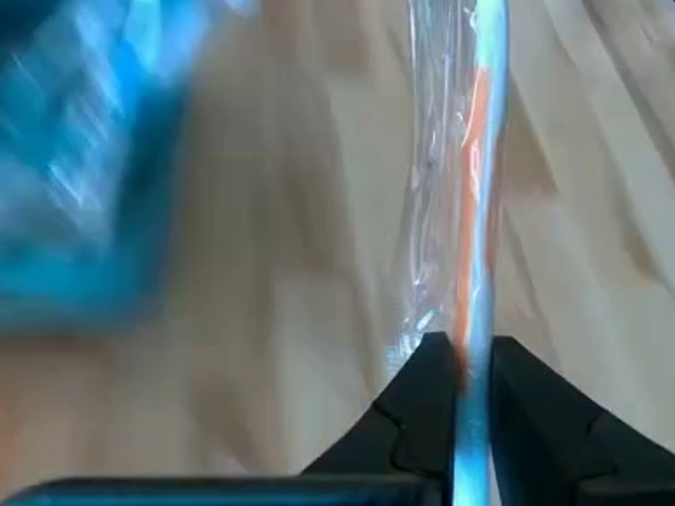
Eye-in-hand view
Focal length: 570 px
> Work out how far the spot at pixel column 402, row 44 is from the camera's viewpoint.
roughly 40.4 centimetres
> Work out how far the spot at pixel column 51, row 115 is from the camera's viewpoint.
roughly 29.4 centimetres
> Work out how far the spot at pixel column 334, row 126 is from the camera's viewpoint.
roughly 35.7 centimetres
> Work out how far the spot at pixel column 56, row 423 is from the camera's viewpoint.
roughly 25.4 centimetres
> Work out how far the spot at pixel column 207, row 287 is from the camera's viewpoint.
roughly 29.3 centimetres
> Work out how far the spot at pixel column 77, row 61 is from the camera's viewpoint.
roughly 30.6 centimetres
